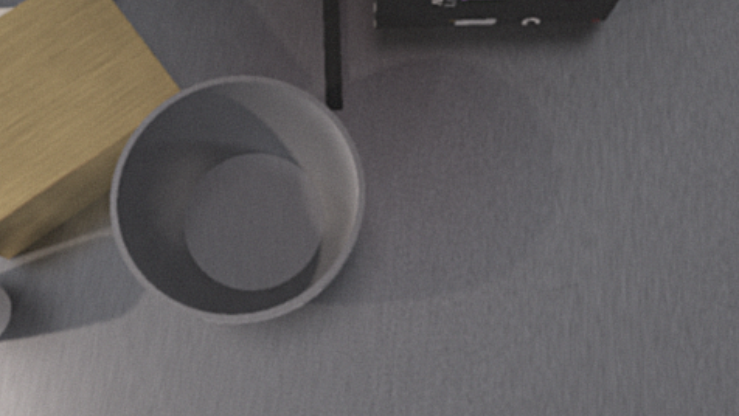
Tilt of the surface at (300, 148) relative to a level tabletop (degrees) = 60
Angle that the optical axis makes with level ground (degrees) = 76
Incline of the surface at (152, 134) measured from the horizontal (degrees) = 85
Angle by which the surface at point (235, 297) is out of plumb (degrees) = 32
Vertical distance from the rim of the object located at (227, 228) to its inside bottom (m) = 0.06
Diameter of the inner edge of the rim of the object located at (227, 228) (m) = 0.13
